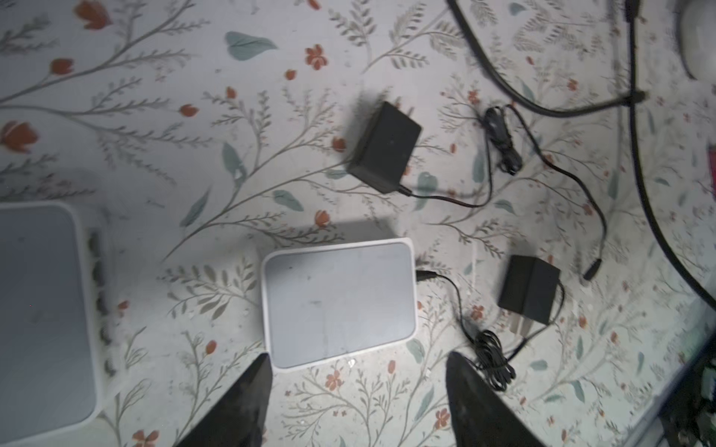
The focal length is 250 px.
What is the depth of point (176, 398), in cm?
15.3
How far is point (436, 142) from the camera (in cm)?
21.5
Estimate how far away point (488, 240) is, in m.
0.231
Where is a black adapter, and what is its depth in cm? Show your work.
Position in the image: (533, 275)
Edges: (522, 315), (538, 258)
Span in pixels = √((538 − 522)² + (315 − 258)²) = 59 px
Real span ≈ 4.7 cm
Distance = focal length × real span ÷ span in pixels = 250 × 4.7 ÷ 59 = 19.9 cm
